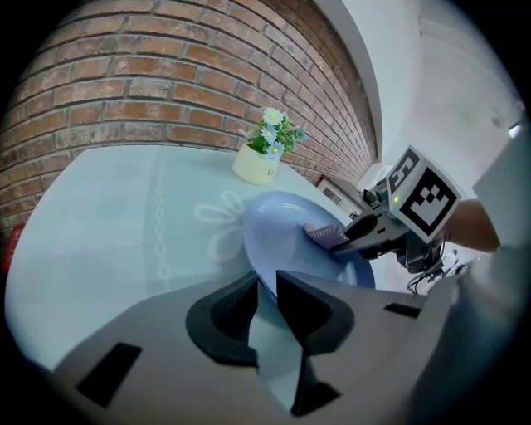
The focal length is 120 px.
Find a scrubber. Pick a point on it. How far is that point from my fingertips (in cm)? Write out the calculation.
Where the fingertips would meet: at (273, 268), depth ≈ 11.0 cm
Scrubber: at (323, 235), depth ≈ 18.6 cm
Forward = object depth − fingertip depth = 18.6 − 11.0 = 7.6 cm
Right of the fingertips ≈ 8.5 cm
Down from the fingertips ≈ -1.5 cm
Distance = √(forward² + right² + down²) = √(7.6² + 8.5² + (-1.5)²) = 11.5 cm
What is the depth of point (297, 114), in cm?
46.0
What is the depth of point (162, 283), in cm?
8.6
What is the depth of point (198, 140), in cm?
34.2
